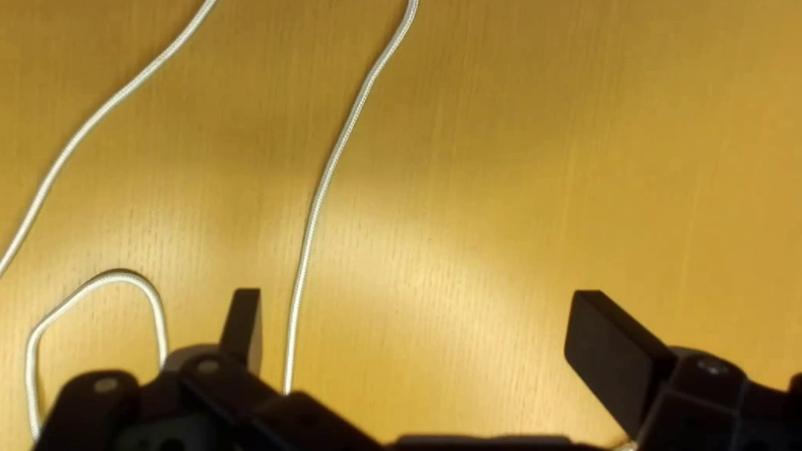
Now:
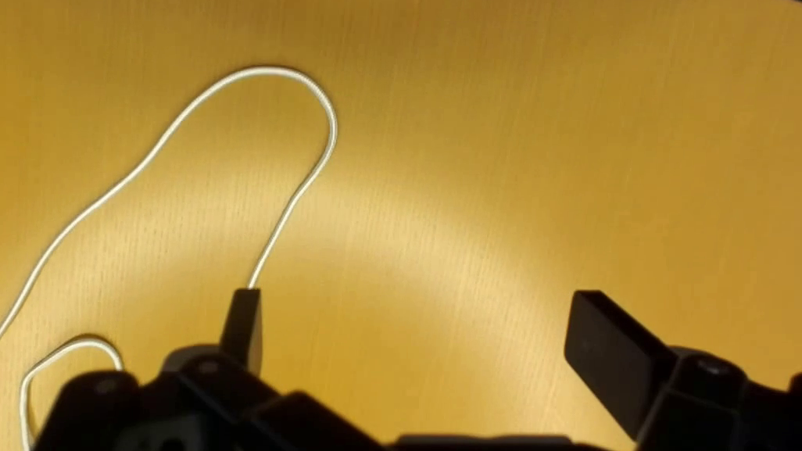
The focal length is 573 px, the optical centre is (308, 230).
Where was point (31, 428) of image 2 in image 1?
[40, 404]
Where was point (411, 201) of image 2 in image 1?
[507, 74]
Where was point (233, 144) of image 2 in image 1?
[294, 9]
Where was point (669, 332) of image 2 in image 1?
[798, 220]
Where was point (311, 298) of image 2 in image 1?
[393, 204]
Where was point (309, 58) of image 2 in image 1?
out of view
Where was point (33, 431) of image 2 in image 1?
[42, 408]
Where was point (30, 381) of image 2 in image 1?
[39, 338]
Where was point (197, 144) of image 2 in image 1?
[250, 12]
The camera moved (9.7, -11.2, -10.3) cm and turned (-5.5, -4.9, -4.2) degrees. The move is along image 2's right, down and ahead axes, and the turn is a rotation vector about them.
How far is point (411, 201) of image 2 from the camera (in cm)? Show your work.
Match in image 1: (507, 74)
Lens distortion: small
Corrected for the turn = (507, 74) rotated by (5.5, 4.9, 4.2) degrees = (585, 24)
Shift in y = 24 - 201 = -177 px
Pixels from centre = 24 - 230 = -206 px
Depth = (focal length * move down - pixels from centre * move ahead) / shift = (573 * (-11.2) - (-206) * (-10.3)) / (-177) = (-6417.6 - 2121.8) / (-177) = -8539.4 / (-177) = 48.2 cm
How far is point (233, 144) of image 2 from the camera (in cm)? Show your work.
Match in image 1: (294, 9)
Lens distortion: small
Corrected for the turn = (294, 9) rotated by (5.5, 4.9, 4.2) degrees = (363, -56)
Shift in y = -56 - 144 = -200 px
Pixels from centre = -56 - 230 = -286 px
Depth = (focal length * move down - pixels from centre * move ahead) / shift = (573 * (-11.2) - (-286) * (-10.3)) / (-200) = (-6417.6 - 2945.8) / (-200) = -9363.4 / (-200) = 46.8 cm
